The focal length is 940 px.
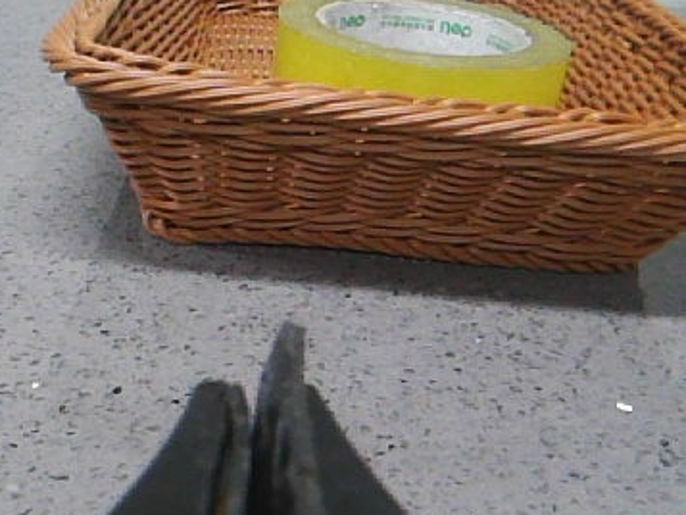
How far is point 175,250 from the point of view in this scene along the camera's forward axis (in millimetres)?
313

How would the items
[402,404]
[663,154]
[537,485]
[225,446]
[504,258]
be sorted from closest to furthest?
[225,446] < [537,485] < [402,404] < [663,154] < [504,258]

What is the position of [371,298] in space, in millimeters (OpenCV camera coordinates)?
(9, 13, 302)

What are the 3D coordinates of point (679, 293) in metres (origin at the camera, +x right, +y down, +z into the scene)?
(0.114, 0.012, 0.335)

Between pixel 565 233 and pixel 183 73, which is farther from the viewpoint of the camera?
pixel 565 233

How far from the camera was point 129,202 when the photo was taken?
34.1 centimetres

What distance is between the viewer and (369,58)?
0.315 meters

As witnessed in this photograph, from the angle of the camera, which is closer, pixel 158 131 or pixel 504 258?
pixel 158 131

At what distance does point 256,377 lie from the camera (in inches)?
10.05

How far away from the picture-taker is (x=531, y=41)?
0.360 metres

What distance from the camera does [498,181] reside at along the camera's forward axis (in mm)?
289

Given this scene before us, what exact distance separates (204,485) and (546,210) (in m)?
0.229

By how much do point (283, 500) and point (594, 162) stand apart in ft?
0.688

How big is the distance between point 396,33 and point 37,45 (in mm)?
212

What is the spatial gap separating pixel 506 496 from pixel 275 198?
0.119 metres

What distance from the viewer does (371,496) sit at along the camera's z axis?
8.9 centimetres

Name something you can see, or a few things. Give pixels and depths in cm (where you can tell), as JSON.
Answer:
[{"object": "brown wicker basket", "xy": [419, 175], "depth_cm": 28.7}, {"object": "tape", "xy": [423, 45]}]

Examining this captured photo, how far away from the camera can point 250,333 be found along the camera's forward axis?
0.274 metres
